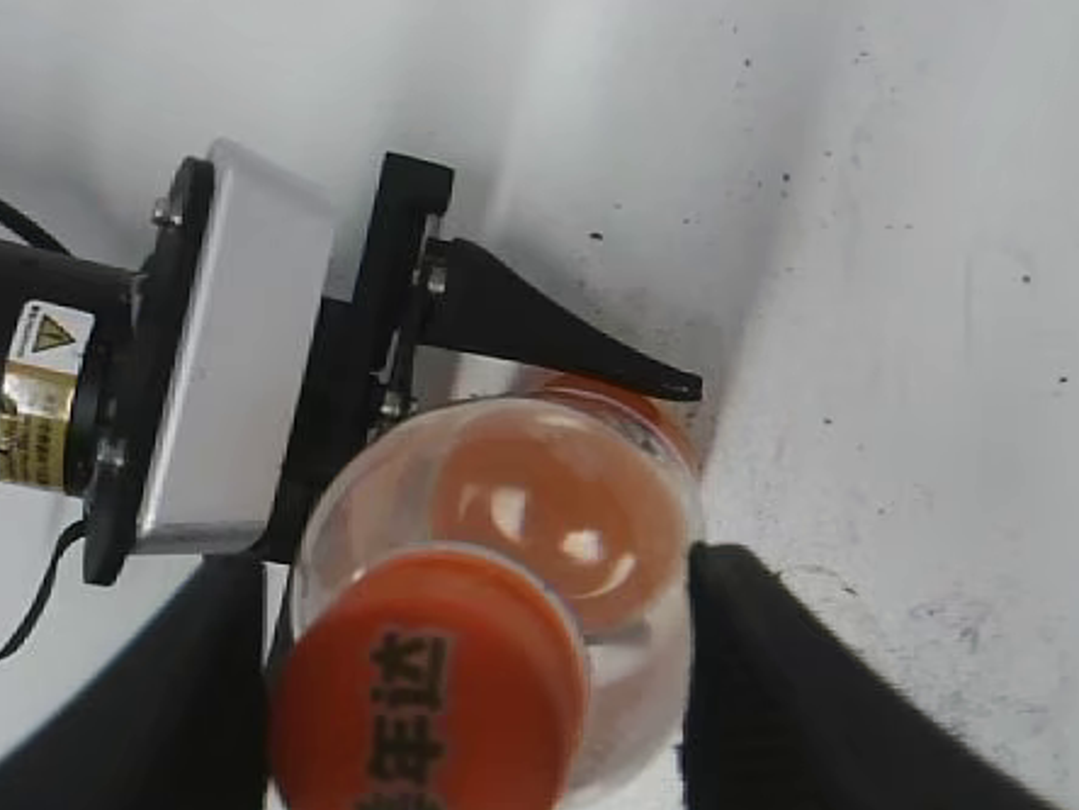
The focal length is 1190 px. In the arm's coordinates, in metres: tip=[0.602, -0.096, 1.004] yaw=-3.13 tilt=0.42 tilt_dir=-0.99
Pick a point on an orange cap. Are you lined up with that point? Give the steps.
Orange cap: pixel (428, 699)
Spot straight below the gripper: (479, 649)
Offset right in the picture ~ -0.003 m
Offset up in the picture ~ -0.003 m
Picture right, in the arm's axes = (cos(yaw), sin(yaw)) = (cos(-3.13), sin(-3.13)) = (-1.000, -0.012)
Picture up, in the arm's axes = (-sin(yaw), cos(yaw)) = (0.012, -1.000)
Move = offset right * picture right + offset up * picture up = -0.003 * (-1.000, -0.012) + (-0.003) * (0.012, -1.000) = (0.003, 0.003) m
Target = tip + move = (0.602, -0.096) + (0.003, 0.003) = (0.605, -0.093) m
Length of the move = sqrt(0.003**2 + 0.003**2) = 0.004 m
Lined up (within 0.02 m)? 0.004 < 0.02, so yes
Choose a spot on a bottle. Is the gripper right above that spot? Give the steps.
Bottle: pixel (489, 667)
Spot straight below the gripper: (479, 649)
Offset right in the picture ~ 0.003 m
Offset up in the picture ~ 0.000 m
Picture right, in the arm's axes = (cos(yaw), sin(yaw)) = (cos(-3.13), sin(-3.13)) = (-1.000, -0.012)
Picture up, in the arm's axes = (-sin(yaw), cos(yaw)) = (0.012, -1.000)
Move = offset right * picture right + offset up * picture up = 0.003 * (-1.000, -0.012) + 0.000 * (0.012, -1.000) = (-0.003, 0.000) m
Target = tip + move = (0.602, -0.096) + (-0.003, 0.000) = (0.599, -0.096) m
Length of the move = sqrt((-0.003)**2 + 0.000**2) = 0.003 m
Lined up (within 0.02 m)? 0.003 < 0.02, so yes
